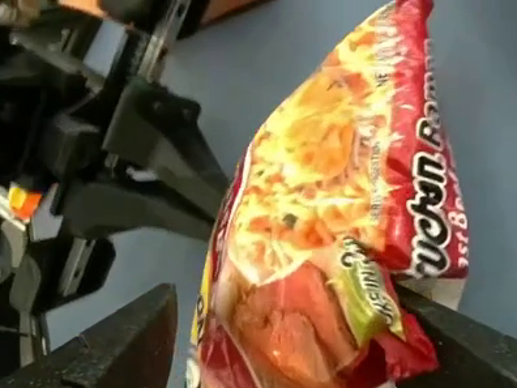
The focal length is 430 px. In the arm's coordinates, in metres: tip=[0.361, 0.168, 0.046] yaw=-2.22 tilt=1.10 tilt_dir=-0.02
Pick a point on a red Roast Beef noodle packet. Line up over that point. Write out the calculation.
Red Roast Beef noodle packet: at (328, 250)
Going straight down, the gripper lands at: (287, 305)
Gap right in the image: about 0.018 m
Gap up in the image: about 0.008 m
Image right, in the arm's axes = (cos(yaw), sin(yaw)) = (cos(-2.22), sin(-2.22)) = (-0.605, -0.797)
Image up, in the arm's axes = (-sin(yaw), cos(yaw)) = (0.797, -0.605)
Move = gap right * image right + gap up * image up = 0.018 * (-0.605, -0.797) + 0.008 * (0.797, -0.605) = (-0.005, -0.019) m
Target = tip + move = (0.361, 0.168) + (-0.005, -0.019) = (0.356, 0.149) m
Distance to move = sqrt((-0.005)^2 + (-0.019)^2) = 0.01965 m
Already lined up (within 0.02 m)? 0.01965 < 0.02, so yes
